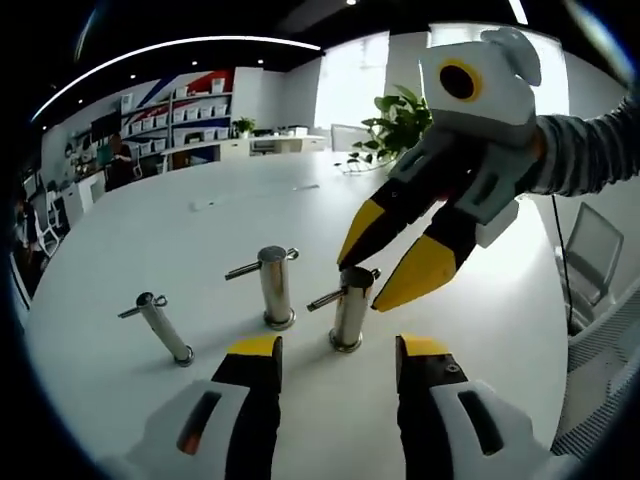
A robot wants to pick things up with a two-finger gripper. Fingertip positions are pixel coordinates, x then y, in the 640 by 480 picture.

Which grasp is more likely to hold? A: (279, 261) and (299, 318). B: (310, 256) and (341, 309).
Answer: A

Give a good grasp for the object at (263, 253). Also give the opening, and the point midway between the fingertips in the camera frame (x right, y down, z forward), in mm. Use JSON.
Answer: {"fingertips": [[223, 304], [313, 287]], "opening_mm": 66, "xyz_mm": [-45, 35, 138]}

